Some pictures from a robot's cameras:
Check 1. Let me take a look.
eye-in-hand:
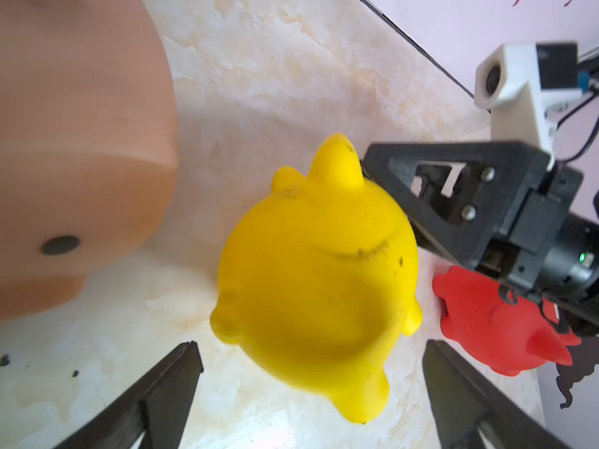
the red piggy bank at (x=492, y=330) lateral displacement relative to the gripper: 18.6 cm right.
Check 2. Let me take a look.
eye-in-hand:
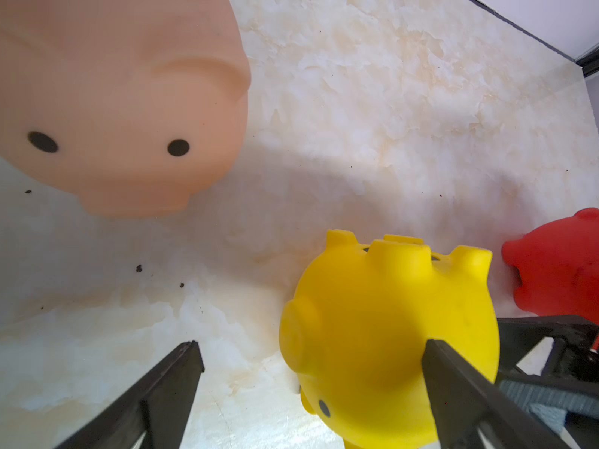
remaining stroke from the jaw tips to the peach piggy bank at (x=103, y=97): 2.2 cm.
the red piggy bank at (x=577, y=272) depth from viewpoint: 22.5 cm.
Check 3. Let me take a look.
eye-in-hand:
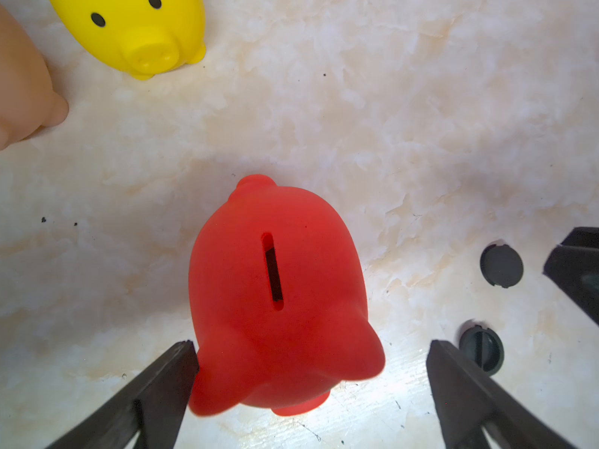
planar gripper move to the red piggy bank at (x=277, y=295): 1.4 cm left, 0.9 cm up.
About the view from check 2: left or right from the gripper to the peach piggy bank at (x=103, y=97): Left.
